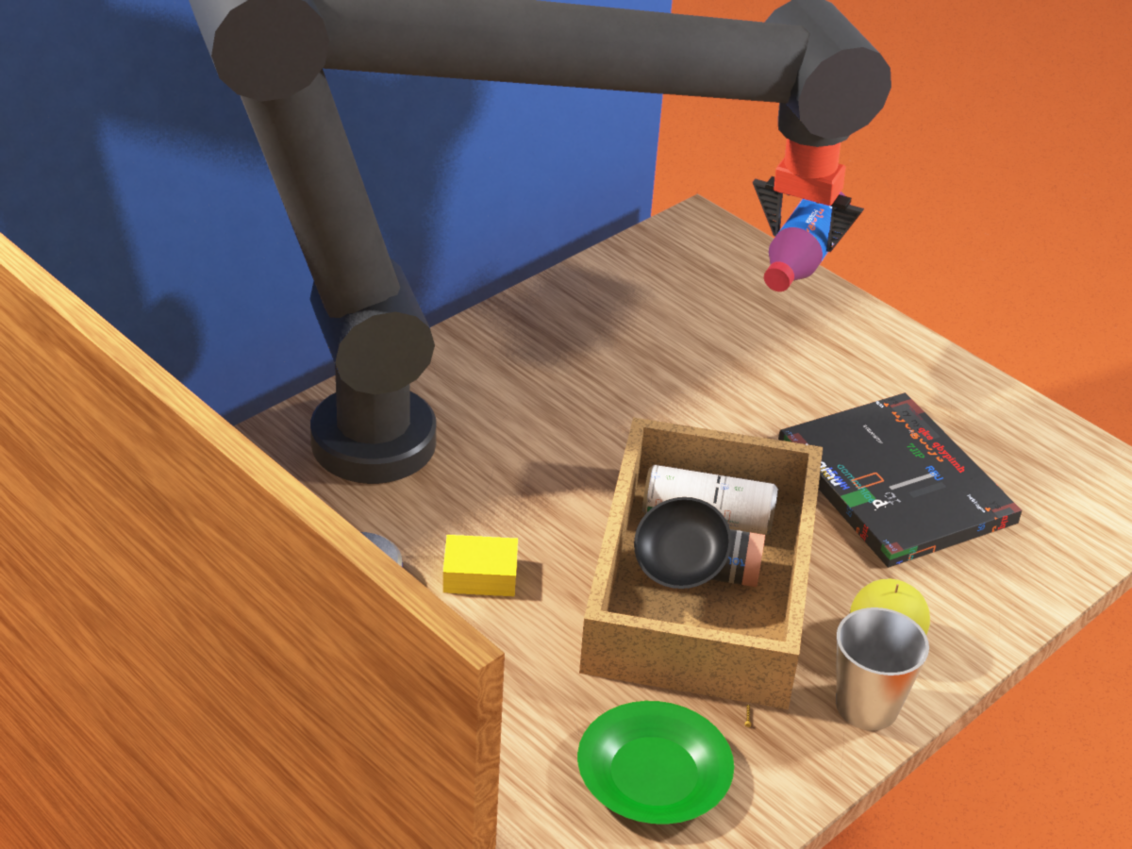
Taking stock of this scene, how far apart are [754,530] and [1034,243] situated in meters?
1.913

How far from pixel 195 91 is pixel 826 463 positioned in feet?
2.507

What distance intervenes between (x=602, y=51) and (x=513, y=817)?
0.708 meters

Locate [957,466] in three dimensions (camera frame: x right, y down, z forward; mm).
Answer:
(422, 45, 1955)

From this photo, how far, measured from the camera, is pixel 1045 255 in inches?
139.16

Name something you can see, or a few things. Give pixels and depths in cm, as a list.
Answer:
- bowl (682,542): 179.0 cm
- plate (656,762): 164.0 cm

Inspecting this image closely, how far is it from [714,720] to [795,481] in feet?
1.052

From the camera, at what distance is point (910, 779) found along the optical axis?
251.1 centimetres

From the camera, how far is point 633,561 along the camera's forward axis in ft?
6.036

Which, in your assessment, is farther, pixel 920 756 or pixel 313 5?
pixel 920 756

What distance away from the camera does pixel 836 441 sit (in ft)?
6.485

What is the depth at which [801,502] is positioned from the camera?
6.141 feet

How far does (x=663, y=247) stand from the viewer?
228.3cm

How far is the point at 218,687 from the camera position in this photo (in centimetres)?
132.3

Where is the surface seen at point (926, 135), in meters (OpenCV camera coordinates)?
(0.770, -0.617, 3.864)

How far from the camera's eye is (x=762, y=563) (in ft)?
6.063

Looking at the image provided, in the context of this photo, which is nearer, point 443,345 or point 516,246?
point 443,345
